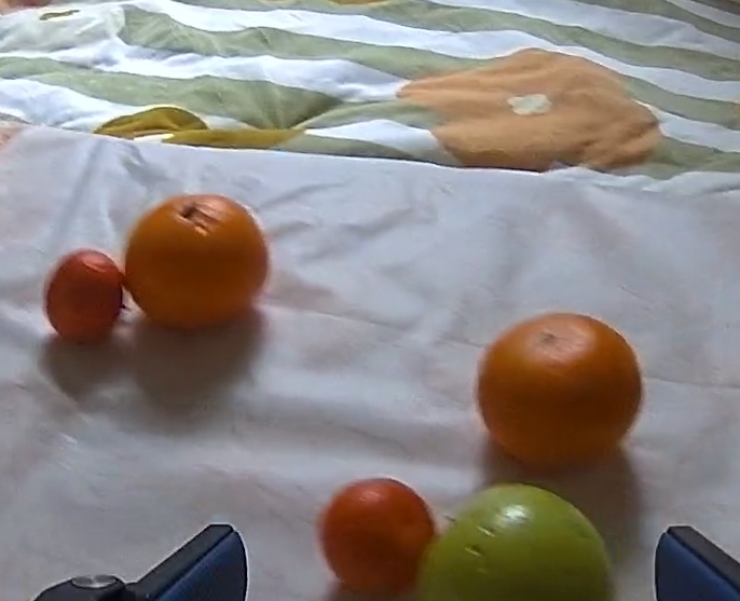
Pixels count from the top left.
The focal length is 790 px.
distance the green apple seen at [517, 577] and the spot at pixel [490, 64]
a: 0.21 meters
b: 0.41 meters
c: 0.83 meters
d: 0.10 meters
c: 0.83 meters
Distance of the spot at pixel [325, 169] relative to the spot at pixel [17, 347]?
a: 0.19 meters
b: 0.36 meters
a: 0.19 meters
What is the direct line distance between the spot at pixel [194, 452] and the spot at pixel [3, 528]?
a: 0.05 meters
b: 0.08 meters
b: 0.08 meters
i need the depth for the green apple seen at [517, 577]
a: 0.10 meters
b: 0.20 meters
b: 0.20 meters
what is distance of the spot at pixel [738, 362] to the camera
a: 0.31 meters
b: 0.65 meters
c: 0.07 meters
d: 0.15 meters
a: 0.31 meters
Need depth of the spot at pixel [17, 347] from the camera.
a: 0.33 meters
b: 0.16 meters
a: 0.33 meters
